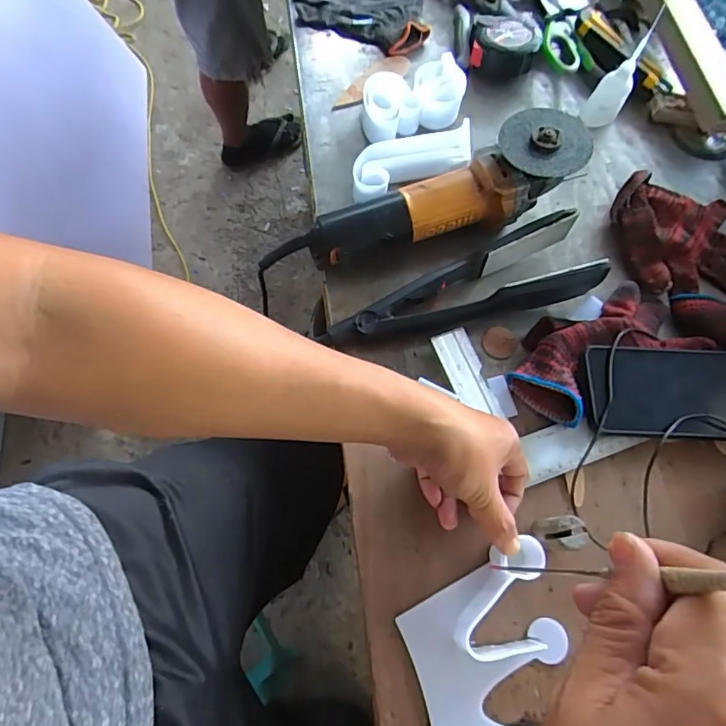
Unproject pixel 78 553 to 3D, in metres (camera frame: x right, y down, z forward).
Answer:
(-0.203, 0.134, 0.377)

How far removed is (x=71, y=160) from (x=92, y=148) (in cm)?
5.9

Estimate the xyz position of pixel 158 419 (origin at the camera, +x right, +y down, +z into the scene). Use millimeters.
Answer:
(-110, 30, 281)

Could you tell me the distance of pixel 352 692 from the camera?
3.526 ft

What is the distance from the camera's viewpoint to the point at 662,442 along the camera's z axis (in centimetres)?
47.7

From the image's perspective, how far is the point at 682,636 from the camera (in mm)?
175

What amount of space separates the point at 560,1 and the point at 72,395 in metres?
0.85

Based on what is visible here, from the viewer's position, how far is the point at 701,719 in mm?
155

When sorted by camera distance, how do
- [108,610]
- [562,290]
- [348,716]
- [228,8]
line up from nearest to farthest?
1. [108,610]
2. [562,290]
3. [228,8]
4. [348,716]

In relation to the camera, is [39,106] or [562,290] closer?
[562,290]

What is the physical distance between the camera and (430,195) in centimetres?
52.3

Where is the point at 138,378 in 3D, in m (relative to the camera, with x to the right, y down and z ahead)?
(-0.114, 0.008, 0.264)

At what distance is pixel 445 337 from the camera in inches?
19.67

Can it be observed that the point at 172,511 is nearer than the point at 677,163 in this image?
Yes

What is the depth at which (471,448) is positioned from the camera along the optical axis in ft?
1.18

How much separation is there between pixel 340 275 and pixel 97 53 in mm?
1151

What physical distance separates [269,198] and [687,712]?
143.9 cm

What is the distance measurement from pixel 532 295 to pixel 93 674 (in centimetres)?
45.3

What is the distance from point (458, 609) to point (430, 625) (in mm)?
26

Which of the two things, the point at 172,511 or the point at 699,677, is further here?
the point at 172,511

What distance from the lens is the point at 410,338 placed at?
517 mm

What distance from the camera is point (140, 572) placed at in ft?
1.30

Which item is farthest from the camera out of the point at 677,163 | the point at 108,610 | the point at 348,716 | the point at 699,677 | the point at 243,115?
the point at 243,115
